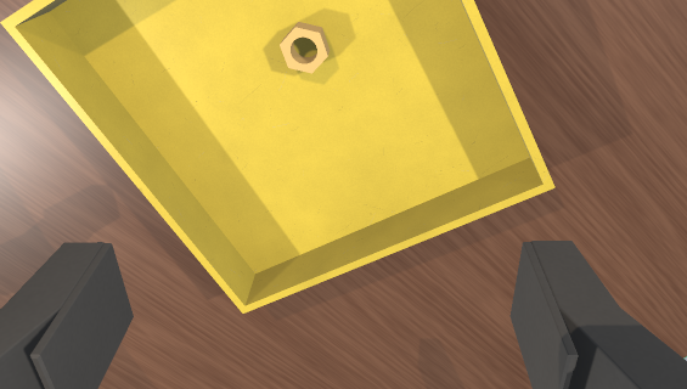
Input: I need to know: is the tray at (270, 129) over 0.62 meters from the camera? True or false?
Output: false
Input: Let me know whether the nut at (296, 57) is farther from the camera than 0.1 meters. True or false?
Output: true
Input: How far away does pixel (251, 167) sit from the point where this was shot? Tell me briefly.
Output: I'd estimate 0.292 meters.
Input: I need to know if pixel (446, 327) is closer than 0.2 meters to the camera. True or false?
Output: false
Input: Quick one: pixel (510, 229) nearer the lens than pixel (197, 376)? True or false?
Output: true
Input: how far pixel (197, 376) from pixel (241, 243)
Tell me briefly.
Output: Around 0.122 meters.
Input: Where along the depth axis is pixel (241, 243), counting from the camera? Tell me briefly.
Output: The camera is 0.318 meters from pixel (241, 243).
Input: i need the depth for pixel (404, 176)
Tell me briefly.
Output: It's 0.288 meters away.
